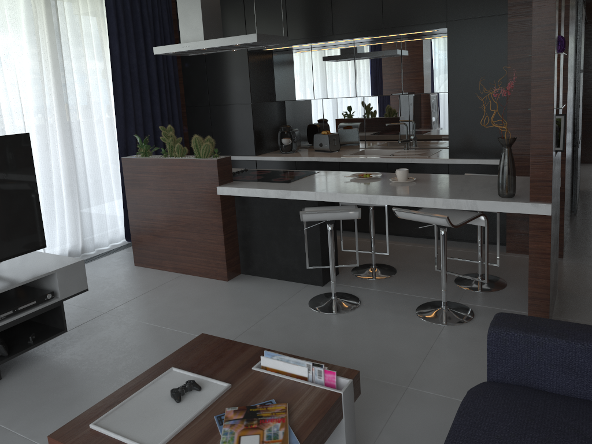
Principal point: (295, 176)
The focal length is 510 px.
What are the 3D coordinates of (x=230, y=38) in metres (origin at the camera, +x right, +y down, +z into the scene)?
(-0.49, -1.04, 3.84)

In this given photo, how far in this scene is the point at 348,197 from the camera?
329 cm

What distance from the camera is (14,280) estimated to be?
111 inches

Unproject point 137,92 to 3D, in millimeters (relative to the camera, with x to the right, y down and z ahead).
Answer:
(-1651, -876, 5314)

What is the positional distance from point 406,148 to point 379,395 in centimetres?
315

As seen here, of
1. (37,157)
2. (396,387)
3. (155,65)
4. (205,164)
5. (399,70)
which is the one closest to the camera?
(396,387)

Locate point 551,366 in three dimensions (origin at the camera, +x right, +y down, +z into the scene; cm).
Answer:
(93, 69, 185)

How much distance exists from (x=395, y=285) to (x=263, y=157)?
2257 mm

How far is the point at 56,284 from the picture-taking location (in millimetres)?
2975

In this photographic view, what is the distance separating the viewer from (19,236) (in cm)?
297

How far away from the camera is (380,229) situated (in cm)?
492

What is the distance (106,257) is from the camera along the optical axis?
189 inches

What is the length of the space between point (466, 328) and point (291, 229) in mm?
1403

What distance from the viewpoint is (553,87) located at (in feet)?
8.59

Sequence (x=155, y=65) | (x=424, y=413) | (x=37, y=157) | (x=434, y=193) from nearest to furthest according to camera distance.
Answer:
1. (x=424, y=413)
2. (x=434, y=193)
3. (x=37, y=157)
4. (x=155, y=65)

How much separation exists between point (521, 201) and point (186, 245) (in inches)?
100

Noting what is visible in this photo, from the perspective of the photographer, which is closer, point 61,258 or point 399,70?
point 61,258

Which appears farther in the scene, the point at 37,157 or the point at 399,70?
the point at 399,70

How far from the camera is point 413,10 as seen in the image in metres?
4.39

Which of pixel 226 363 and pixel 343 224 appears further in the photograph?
pixel 343 224

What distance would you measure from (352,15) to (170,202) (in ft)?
7.68

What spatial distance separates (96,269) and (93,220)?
2.31 feet

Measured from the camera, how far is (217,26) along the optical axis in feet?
13.9
